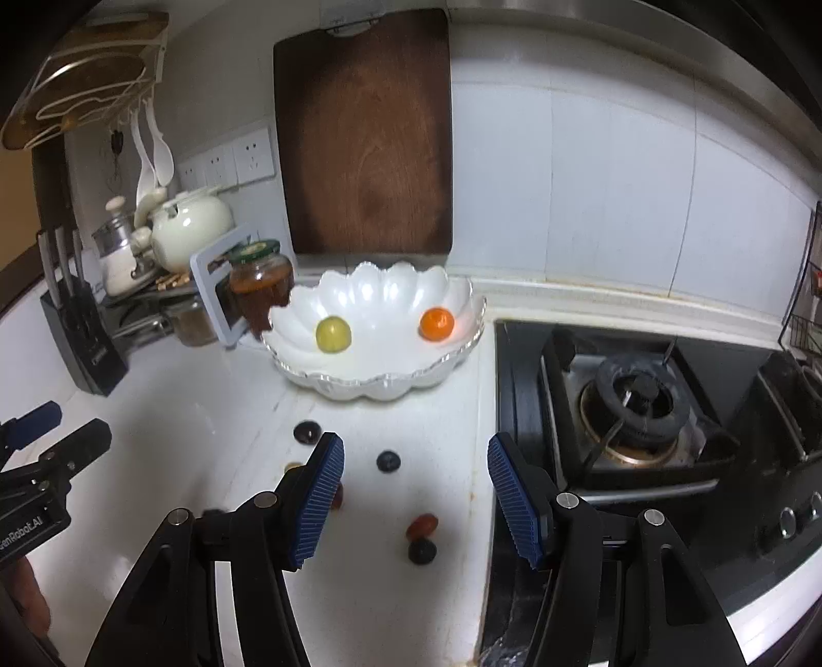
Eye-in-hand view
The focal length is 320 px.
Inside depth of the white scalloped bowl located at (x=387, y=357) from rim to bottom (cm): 6.0
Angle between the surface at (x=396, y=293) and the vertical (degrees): 42
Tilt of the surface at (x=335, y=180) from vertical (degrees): 1
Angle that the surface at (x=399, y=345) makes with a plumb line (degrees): 89
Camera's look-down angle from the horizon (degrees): 34
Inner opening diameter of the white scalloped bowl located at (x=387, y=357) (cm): 26.7
